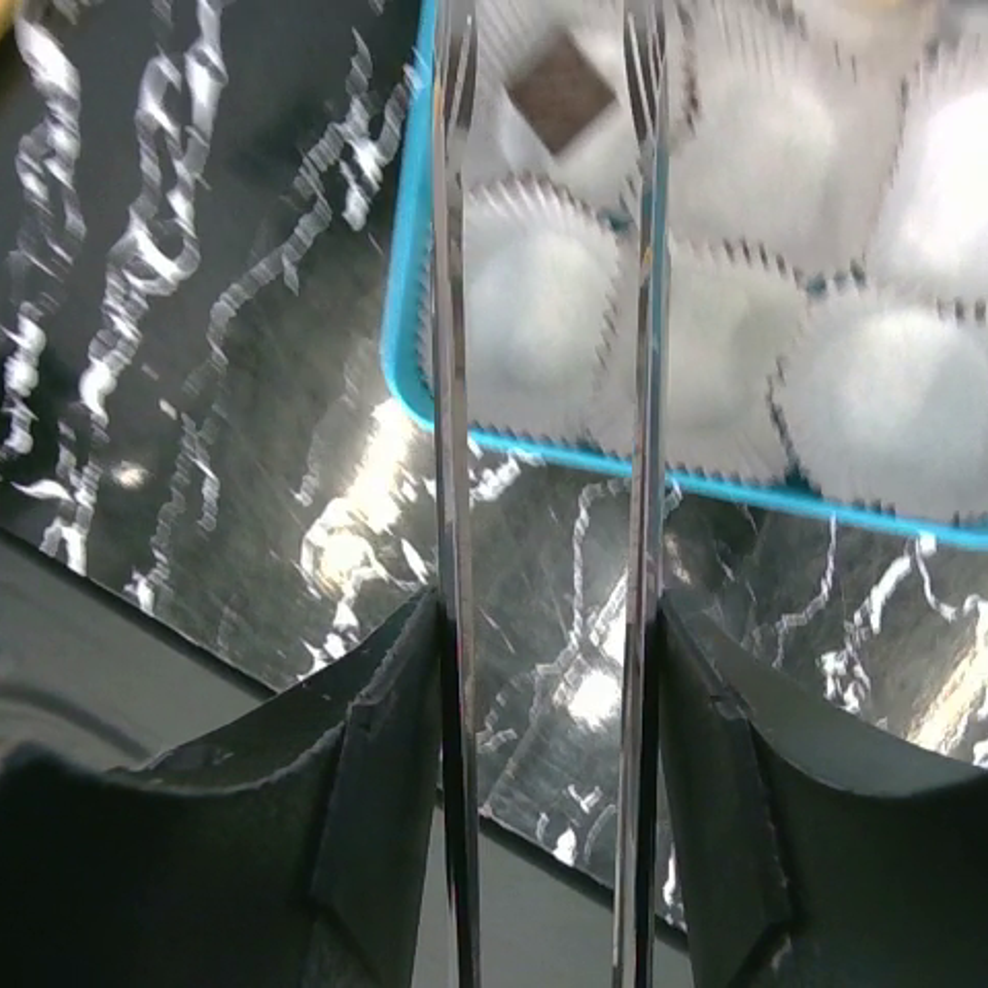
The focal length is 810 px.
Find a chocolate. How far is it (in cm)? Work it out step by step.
Position in the image: (560, 93)
Opposite edges: (526, 121), (593, 66)
Apparent span = sqrt((593 - 526)^2 + (121 - 66)^2) = 87 px
Real span: about 2.6 cm
Depth = focal length * real span / apparent span = 810 * 2.6 / 87 = 24.2 cm
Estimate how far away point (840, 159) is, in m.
0.22
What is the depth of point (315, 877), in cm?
6.8
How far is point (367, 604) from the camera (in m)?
0.30
